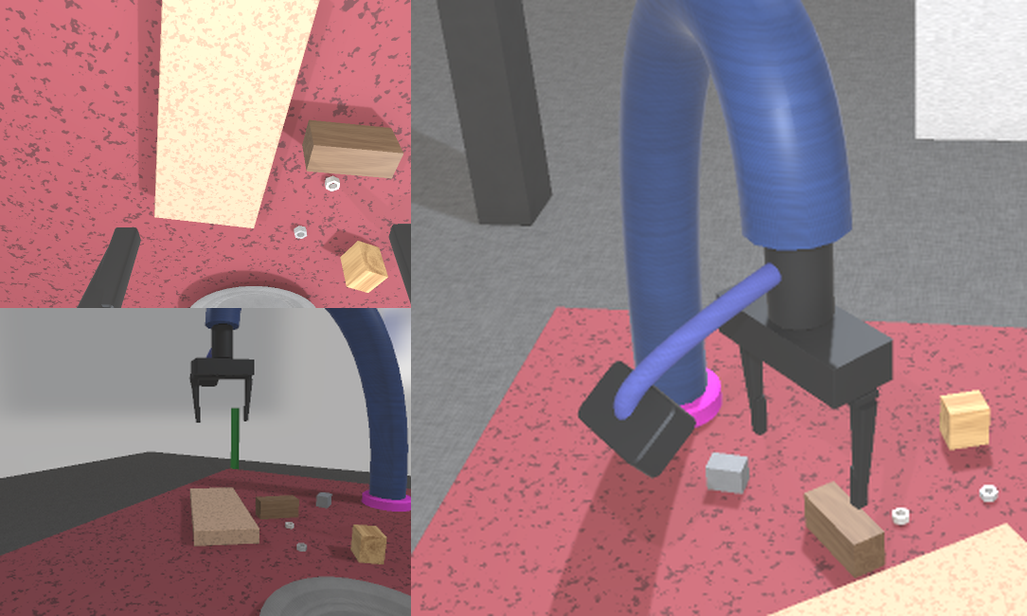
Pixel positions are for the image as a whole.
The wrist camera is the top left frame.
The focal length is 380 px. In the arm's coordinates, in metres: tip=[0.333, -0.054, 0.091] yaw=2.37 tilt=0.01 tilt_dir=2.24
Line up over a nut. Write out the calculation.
Nut: at (332, 186)
Going straight down, the gripper lands at: (259, 54)
Gap right in the image: about 0.068 m
Gap up in the image: about -0.152 m
Image right, in the arm's axes = (cos(yaw), sin(yaw)) = (cos(2.37), sin(2.37)) = (-0.717, 0.697)
Image up, in the arm's axes = (-sin(yaw), cos(yaw)) = (-0.697, -0.717)
Move = gap right * image right + gap up * image up = 0.068 * (-0.717, 0.697) + (-0.152) * (-0.697, -0.717) = (0.057, 0.156) m
Goal = tip + move = (0.333, -0.054) + (0.057, 0.156) = (0.390, 0.102) m
Distance to move = sqrt(0.057^2 + 0.156^2) = 0.166 m
Lined up already (within 0.02 m)? 0.166 >= 0.02, so no
